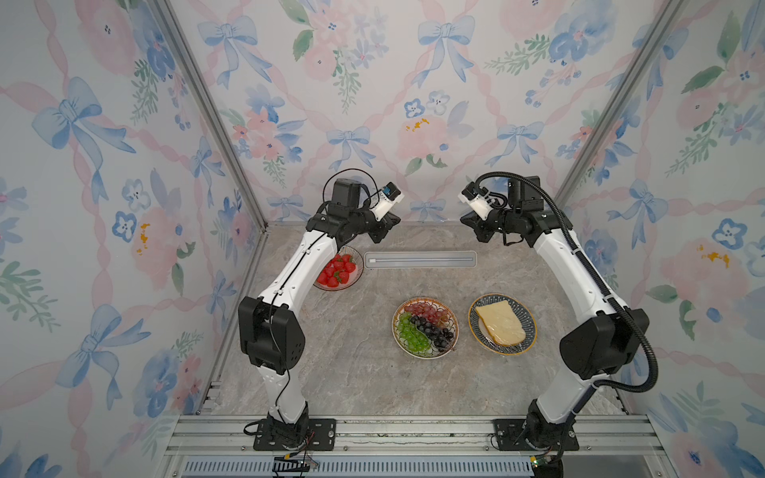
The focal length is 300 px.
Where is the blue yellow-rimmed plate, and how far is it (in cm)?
(501, 322), 91.7 cm
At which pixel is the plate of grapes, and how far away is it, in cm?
(422, 328), 89.6 cm
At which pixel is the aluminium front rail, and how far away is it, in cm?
(420, 448), 74.8 cm
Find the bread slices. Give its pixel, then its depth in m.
(505, 327), 0.903 m
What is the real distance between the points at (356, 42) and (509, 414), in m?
1.066
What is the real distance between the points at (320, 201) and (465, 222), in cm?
62.3
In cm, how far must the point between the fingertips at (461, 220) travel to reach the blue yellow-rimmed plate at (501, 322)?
34.8
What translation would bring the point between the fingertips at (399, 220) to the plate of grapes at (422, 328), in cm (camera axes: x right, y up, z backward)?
7.5, -31.7, -7.1
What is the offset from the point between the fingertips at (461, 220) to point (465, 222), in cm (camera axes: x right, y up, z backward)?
0.8, -0.7, 1.3
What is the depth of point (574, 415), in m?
0.599
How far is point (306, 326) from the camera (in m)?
0.950
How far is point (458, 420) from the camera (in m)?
0.790
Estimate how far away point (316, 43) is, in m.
0.785
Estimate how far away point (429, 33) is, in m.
0.769
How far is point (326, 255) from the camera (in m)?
0.587
